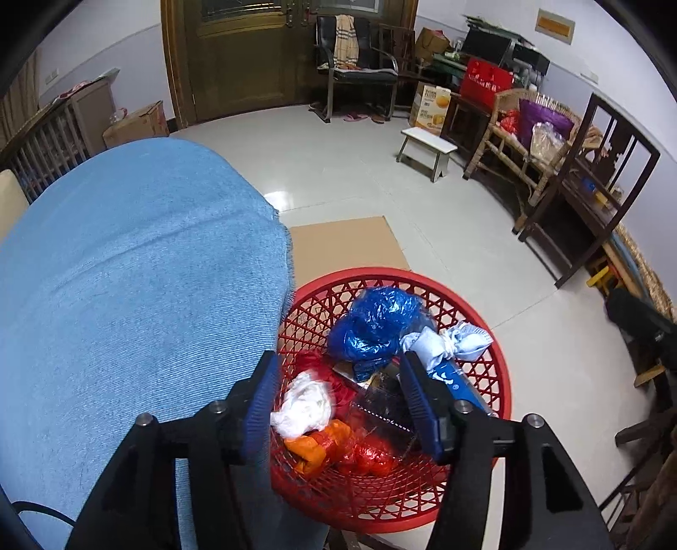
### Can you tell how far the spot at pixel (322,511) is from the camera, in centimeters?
approximately 13.8 centimeters

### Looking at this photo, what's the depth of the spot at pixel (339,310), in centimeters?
approximately 28.0 centimeters

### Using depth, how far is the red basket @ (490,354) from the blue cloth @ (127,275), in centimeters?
approximately 34.9 centimeters

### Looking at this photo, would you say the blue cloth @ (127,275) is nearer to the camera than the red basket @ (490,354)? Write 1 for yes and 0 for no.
1

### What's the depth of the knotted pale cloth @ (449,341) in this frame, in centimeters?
approximately 21.1 centimeters

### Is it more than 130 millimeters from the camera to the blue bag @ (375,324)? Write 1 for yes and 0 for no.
1

